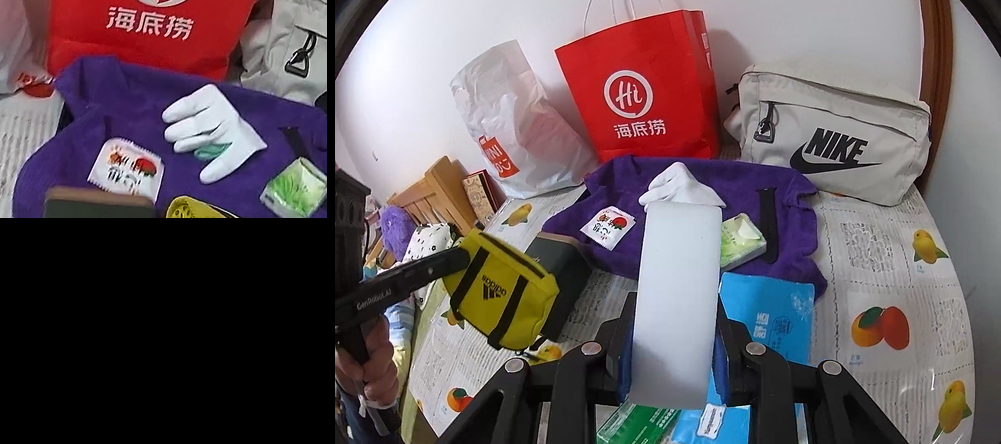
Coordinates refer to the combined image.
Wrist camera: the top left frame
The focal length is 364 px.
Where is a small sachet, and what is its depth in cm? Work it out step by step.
Pixel: (125, 169)
Edge pixels: (95, 160), (161, 176)
Size in the image = sqrt((161 - 95)**2 + (176 - 160)**2) = 68 px
True size ~ 6.4 cm
Distance = focal length * true size / size in the image = 364 * 6.4 / 68 = 34.3 cm
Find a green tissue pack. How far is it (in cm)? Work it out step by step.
Pixel: (294, 193)
Edge pixels: (277, 174), (317, 209)
Size in the image = sqrt((317 - 277)**2 + (209 - 174)**2) = 53 px
True size ~ 5.6 cm
Distance = focal length * true size / size in the image = 364 * 5.6 / 53 = 38.5 cm
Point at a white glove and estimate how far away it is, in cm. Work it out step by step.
Pixel: (211, 131)
Edge pixels: (179, 99), (238, 168)
Size in the image = sqrt((238 - 179)**2 + (168 - 99)**2) = 91 px
True size ~ 9.7 cm
Distance = focal length * true size / size in the image = 364 * 9.7 / 91 = 38.8 cm
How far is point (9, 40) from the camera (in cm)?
32.5
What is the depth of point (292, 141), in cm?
46.7
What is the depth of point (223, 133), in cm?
37.7
